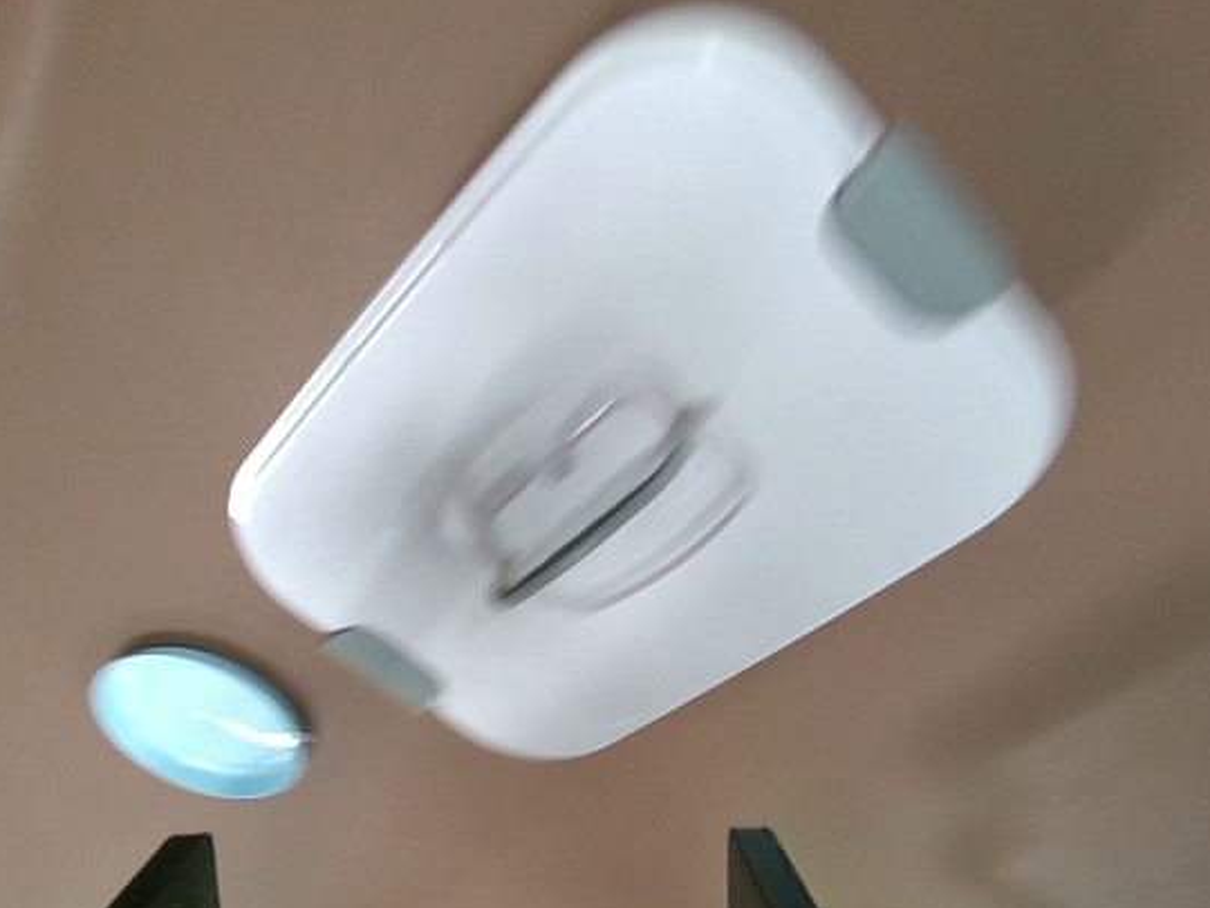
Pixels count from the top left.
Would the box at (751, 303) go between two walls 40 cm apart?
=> Yes
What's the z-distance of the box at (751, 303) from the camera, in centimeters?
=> 30.6 cm
